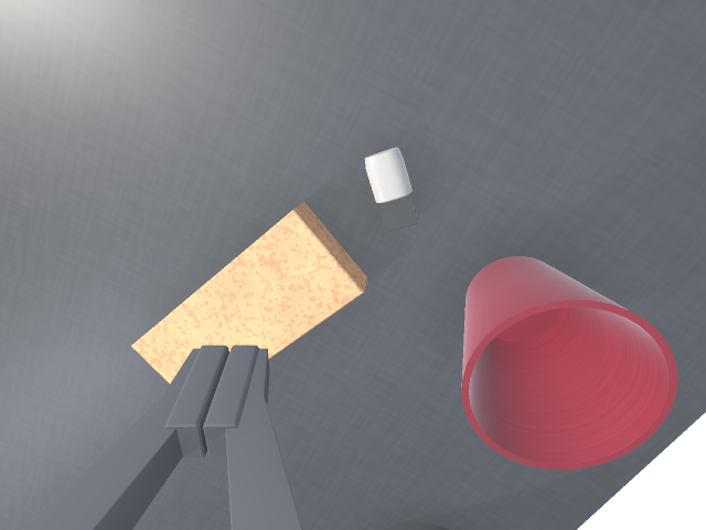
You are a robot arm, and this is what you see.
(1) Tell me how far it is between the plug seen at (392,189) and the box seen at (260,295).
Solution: approximately 97 millimeters
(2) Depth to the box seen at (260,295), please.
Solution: approximately 241 millimeters
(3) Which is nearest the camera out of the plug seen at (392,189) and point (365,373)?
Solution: the plug seen at (392,189)
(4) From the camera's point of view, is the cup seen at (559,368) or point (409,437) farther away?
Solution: point (409,437)
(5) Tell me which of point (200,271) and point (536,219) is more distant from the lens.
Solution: point (200,271)
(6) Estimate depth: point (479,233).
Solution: approximately 237 millimeters
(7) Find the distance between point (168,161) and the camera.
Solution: approximately 246 millimeters
